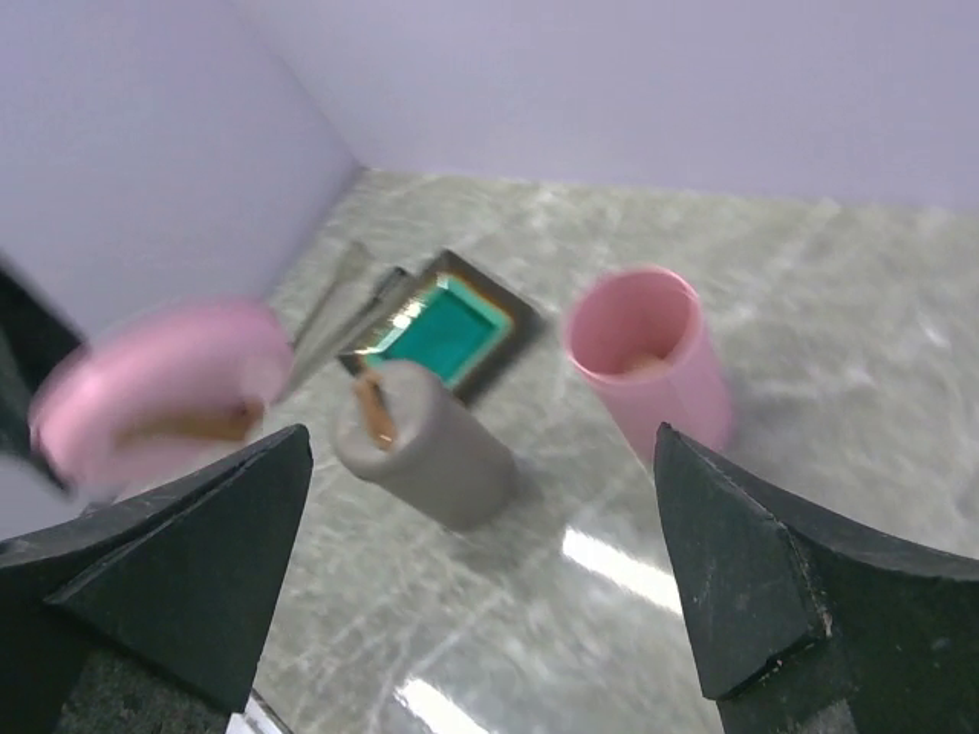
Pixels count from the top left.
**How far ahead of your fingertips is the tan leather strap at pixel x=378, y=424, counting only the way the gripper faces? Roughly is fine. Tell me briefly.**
19 cm more.

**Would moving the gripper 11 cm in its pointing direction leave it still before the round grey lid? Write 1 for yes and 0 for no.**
1

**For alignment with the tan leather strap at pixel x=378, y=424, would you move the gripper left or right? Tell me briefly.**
Hmm, left.

